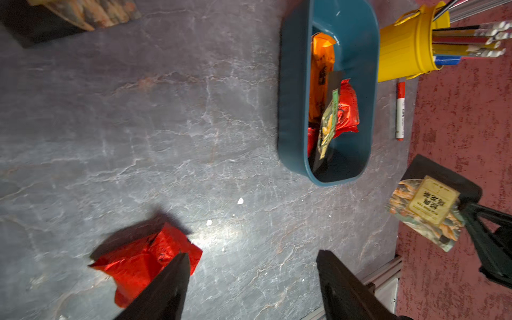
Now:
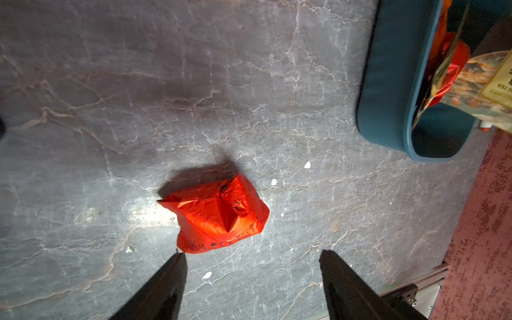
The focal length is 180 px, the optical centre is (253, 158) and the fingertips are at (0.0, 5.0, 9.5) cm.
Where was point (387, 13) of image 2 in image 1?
[284, 74]
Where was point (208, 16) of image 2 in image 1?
[123, 103]
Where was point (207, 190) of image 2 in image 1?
[135, 247]
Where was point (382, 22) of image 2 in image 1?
[282, 80]
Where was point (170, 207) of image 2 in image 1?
[100, 270]
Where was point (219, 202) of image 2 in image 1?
[145, 256]
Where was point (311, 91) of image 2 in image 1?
[232, 141]
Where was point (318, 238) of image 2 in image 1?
[264, 262]
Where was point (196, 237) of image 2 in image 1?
[128, 292]
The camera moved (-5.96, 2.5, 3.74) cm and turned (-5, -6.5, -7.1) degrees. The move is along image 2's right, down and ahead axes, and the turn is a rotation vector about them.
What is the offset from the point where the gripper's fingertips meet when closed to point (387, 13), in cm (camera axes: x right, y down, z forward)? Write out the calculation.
Same point in image 1: (284, 74)
Lens distortion: small
Without the rotation = (284, 74) rotated by (5, 6.5, 7.1) degrees = (320, 57)
Shift in x = 320 - 387 = -67 px
Pixels from centre = 320 - 253 = 67 px
Depth = (focal length * move right - pixels from centre * move ahead) / shift = (180 * (-5.96) - 67 * 3.74) / (-67) = (-1072.8 - 250.58) / (-67) = -1323.38 / (-67) = 19.8 cm
Right of the camera ≈ 14.8 cm
Down from the camera ≈ -15.0 cm
From the fingertips = (right, down, depth) - fingertips = (14.8, -15.0, 19.8) - (0.0, 5.0, 9.5) = (14.8, -20.0, 10.3) cm
Is that point where the fingertips would close? no
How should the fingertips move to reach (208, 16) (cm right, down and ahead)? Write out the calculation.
Same point in image 1: (123, 103)
Lens distortion: small, but non-square pixels can throw off triangulation
Estimated depth ≈ 13.8 cm
Right of the camera ≈ -3.5 cm
Down from the camera ≈ -10.2 cm
From the fingertips = (right, down, depth) - fingertips = (-3.5, -10.2, 13.8) - (0.0, 5.0, 9.5) = (-3.5, -15.2, 4.3) cm
Is that point where the fingertips would close? no
